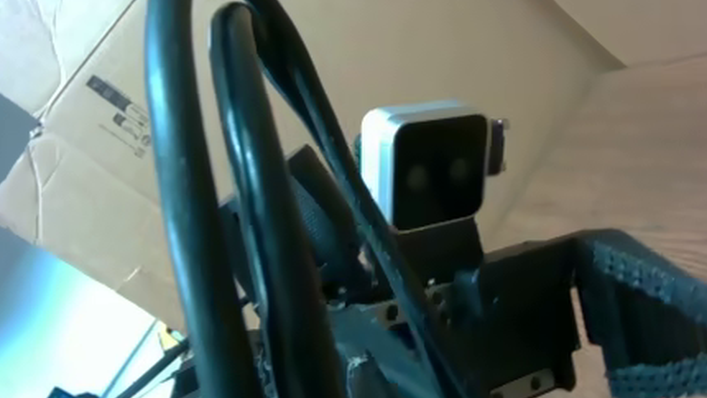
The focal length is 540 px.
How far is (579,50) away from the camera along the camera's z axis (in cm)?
89.9

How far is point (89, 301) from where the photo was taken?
342.5 centimetres

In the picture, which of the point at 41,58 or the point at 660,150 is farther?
the point at 41,58

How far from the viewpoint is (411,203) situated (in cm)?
19.8

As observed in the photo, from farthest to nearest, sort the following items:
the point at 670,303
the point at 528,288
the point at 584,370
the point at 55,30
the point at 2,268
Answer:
the point at 2,268 > the point at 55,30 > the point at 584,370 > the point at 528,288 > the point at 670,303

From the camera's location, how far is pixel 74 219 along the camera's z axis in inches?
31.10

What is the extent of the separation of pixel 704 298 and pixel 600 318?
0.157ft

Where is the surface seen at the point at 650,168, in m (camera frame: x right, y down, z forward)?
(0.366, -0.038, 0.663)

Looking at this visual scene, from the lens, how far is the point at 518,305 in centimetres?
21.3

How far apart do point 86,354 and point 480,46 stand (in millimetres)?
3442

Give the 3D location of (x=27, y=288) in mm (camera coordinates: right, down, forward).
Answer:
(-2089, 571, 3368)

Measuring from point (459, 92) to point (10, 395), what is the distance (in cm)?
370.5

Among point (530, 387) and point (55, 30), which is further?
point (55, 30)

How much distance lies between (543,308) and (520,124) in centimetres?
73.7

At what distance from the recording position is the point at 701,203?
55.8cm

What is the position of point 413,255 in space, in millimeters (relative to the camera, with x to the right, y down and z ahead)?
(24, 22, 215)

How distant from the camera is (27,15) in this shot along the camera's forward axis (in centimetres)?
75.7

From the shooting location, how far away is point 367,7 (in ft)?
2.727

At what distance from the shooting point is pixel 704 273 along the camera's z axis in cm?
50.6

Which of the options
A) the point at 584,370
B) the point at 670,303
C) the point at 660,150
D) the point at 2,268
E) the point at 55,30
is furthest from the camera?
the point at 2,268

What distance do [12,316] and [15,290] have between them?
0.167 meters

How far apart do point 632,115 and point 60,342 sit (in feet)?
11.952
